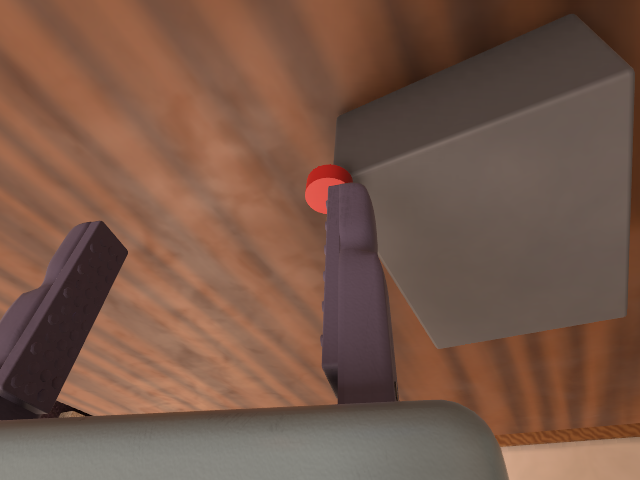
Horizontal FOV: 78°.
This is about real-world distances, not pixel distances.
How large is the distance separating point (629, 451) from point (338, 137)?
3.075m

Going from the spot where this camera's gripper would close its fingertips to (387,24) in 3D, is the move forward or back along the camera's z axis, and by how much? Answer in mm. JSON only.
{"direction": "forward", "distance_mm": 22}

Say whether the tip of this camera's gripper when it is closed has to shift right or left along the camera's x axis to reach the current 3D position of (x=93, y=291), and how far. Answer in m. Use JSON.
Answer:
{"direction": "left", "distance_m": 0.071}

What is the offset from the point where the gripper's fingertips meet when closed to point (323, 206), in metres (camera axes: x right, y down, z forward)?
(-0.002, -0.001, 0.018)

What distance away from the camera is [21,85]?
0.167 metres

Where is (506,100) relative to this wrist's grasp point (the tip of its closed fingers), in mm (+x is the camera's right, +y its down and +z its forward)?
(53, -32, 2)

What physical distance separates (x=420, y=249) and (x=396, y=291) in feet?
0.335

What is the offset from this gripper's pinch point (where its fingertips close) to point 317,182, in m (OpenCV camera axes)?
(-0.004, -0.009, 0.010)

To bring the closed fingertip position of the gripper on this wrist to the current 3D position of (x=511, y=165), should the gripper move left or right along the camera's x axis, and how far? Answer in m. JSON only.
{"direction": "right", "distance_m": 0.058}

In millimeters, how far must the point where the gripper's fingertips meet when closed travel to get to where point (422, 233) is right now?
51

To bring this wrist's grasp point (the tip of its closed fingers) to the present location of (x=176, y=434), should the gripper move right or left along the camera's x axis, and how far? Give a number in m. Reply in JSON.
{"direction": "left", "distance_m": 0.024}

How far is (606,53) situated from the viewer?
11.2 cm

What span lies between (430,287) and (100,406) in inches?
17.52

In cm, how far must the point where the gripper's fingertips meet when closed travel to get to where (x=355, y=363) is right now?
5.6

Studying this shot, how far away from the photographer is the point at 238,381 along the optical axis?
379mm

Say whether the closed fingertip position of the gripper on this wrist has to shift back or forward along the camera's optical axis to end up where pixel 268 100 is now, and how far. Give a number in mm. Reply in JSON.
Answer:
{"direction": "forward", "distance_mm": 47}

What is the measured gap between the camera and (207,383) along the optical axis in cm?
38.8

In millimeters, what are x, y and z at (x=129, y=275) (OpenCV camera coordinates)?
(-126, 24, 263)

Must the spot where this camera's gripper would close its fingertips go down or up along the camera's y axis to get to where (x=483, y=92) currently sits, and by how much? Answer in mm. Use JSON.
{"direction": "up", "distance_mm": 38}

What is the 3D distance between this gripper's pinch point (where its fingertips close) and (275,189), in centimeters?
8.7
